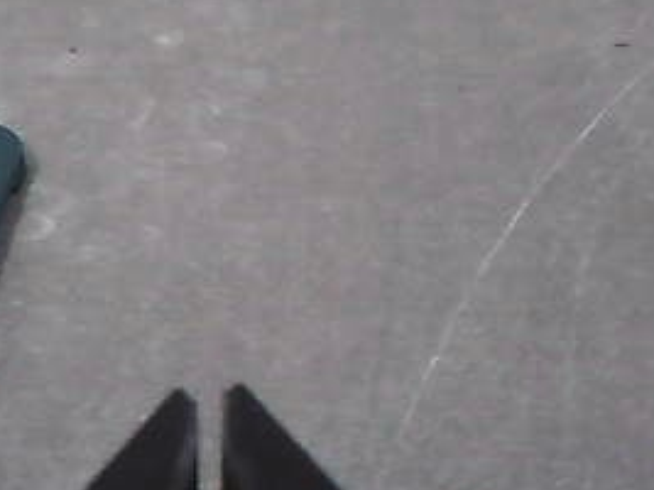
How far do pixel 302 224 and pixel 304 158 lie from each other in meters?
0.04

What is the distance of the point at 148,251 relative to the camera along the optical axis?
343 millimetres

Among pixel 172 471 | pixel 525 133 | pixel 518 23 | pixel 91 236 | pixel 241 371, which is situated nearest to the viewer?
pixel 172 471

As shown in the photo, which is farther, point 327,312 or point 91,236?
point 91,236

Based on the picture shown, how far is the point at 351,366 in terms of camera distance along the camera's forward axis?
0.30 m

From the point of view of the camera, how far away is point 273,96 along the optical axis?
0.42 meters

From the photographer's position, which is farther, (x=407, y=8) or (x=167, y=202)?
(x=407, y=8)

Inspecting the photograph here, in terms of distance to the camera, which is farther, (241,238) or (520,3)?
(520,3)

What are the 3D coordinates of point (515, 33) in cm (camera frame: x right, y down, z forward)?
(7.8, -8.9, 46.8)

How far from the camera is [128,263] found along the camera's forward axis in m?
0.34

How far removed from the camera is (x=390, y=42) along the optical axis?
18.11 inches

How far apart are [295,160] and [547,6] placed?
0.17m

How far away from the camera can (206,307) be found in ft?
1.06

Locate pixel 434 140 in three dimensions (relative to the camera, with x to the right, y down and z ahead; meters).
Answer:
(0.038, -0.037, 0.398)

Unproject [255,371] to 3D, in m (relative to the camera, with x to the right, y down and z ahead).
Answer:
(-0.019, 0.034, 0.302)

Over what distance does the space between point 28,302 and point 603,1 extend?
11.72 inches

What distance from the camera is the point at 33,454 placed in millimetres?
275

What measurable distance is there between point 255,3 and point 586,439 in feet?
0.89

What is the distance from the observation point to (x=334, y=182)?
0.38 meters

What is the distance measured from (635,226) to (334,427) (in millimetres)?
130

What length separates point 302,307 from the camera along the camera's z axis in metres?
0.32

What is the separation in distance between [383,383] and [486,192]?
9.9cm

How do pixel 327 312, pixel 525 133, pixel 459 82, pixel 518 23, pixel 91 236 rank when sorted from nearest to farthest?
pixel 327 312 → pixel 91 236 → pixel 525 133 → pixel 459 82 → pixel 518 23
